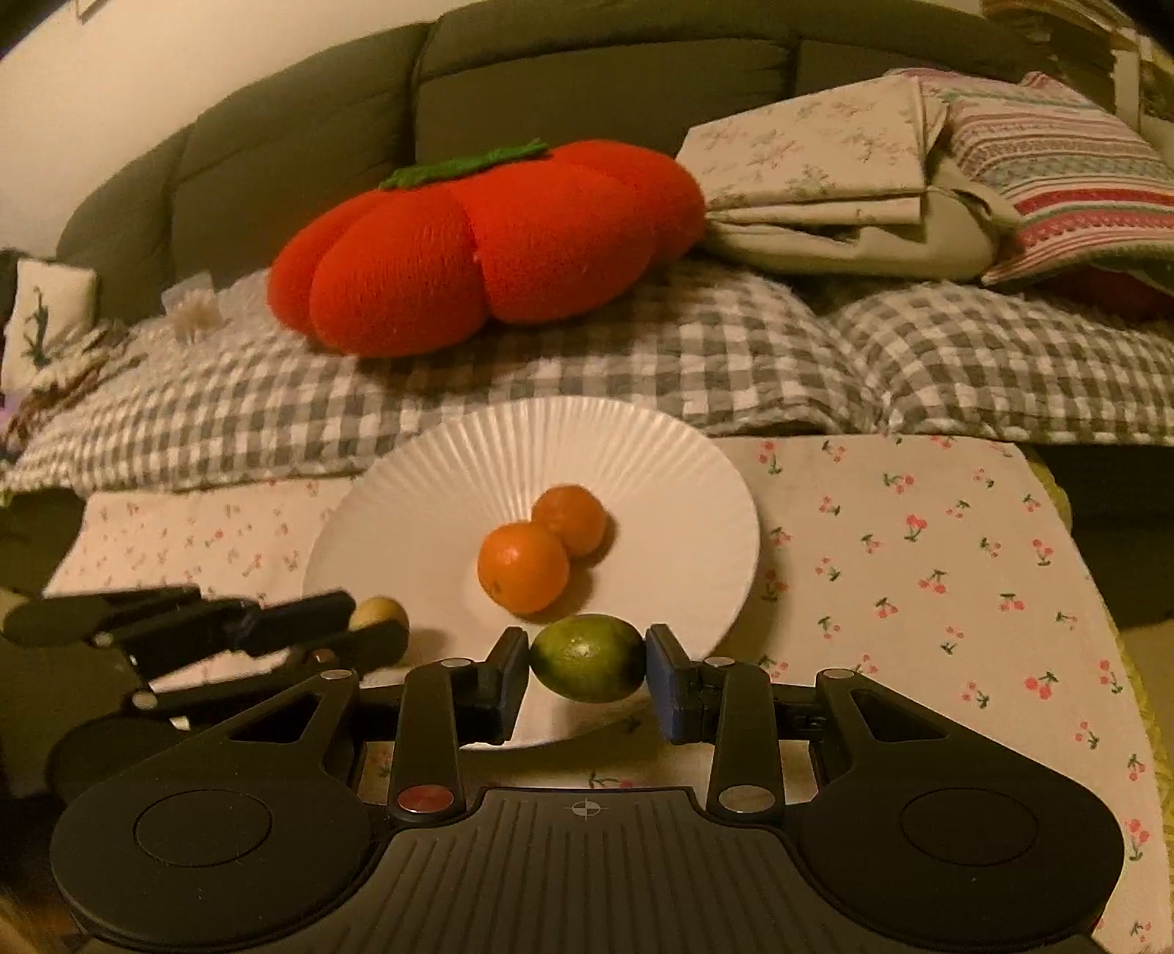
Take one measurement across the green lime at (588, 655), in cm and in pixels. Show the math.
Actual span ≈ 2.3 cm
Edge pixels: (588, 614), (588, 703)
Span in the image = 703 − 614 = 89 px
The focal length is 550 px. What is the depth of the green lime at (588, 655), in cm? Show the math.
Distance from the camera = focal length × actual span / span in the image = 550 × 2.3 / 89 = 14.2 cm
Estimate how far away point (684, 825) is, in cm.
5.3
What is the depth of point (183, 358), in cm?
46.2
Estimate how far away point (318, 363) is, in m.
0.379
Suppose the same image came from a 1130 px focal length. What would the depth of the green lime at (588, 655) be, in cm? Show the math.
Distance from the camera = focal length × actual span / span in the image = 1130 × 2.3 / 89 = 29.2 cm
